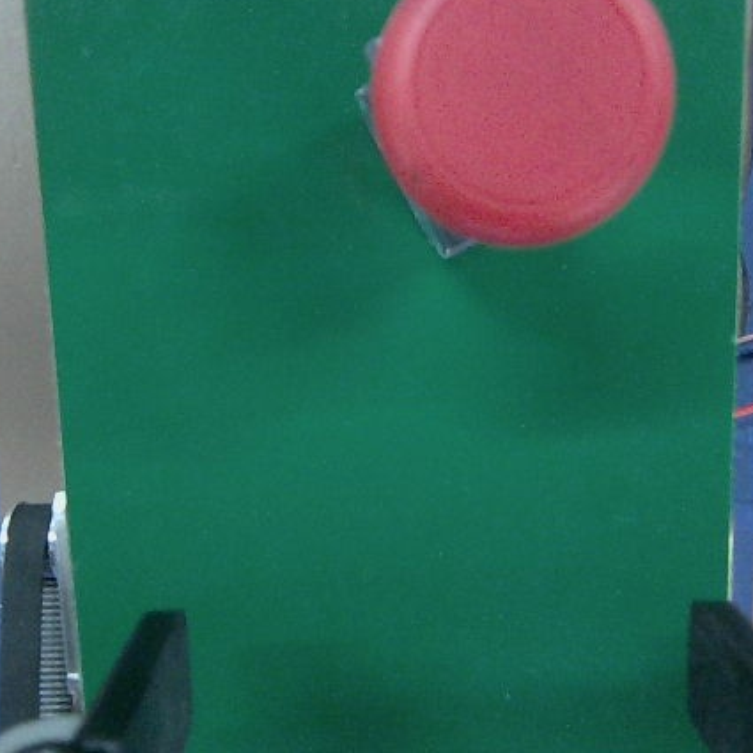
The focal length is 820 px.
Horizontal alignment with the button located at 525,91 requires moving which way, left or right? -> right
